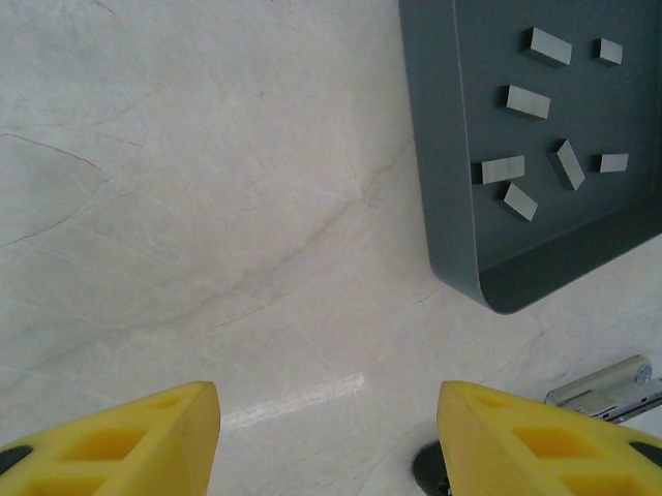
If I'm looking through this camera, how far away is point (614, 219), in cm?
Looks like 30.0cm.
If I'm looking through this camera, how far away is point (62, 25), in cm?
Looks like 13.6cm.
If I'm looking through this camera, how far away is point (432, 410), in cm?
Looks like 25.5cm.
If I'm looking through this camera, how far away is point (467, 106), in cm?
Looks like 22.2cm.
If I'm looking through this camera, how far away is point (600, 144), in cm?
Looks like 28.8cm.
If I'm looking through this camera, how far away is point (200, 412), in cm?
Looks like 8.0cm.
